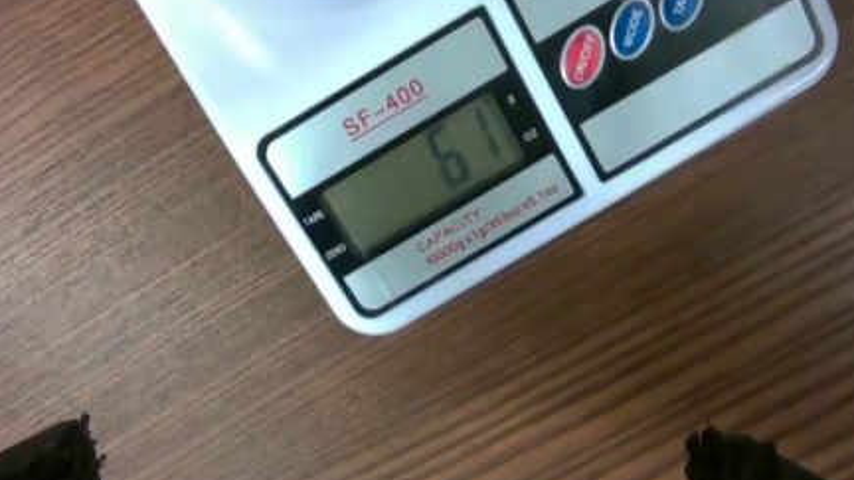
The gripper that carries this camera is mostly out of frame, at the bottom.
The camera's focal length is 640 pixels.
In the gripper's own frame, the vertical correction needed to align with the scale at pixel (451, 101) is 3.1 cm up.
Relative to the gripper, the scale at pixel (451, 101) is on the right.
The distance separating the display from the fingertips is 8.9 cm.
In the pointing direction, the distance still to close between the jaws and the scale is 9.0 cm.
